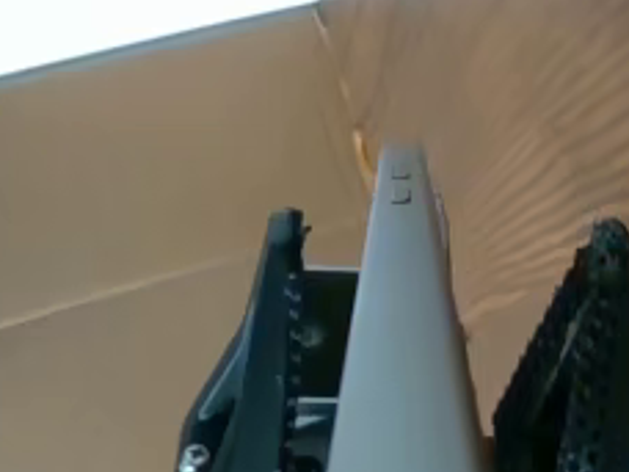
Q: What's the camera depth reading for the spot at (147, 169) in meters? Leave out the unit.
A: 0.829
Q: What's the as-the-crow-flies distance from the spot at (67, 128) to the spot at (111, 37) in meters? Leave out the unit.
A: 0.094
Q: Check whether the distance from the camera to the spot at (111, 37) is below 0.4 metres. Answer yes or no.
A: no
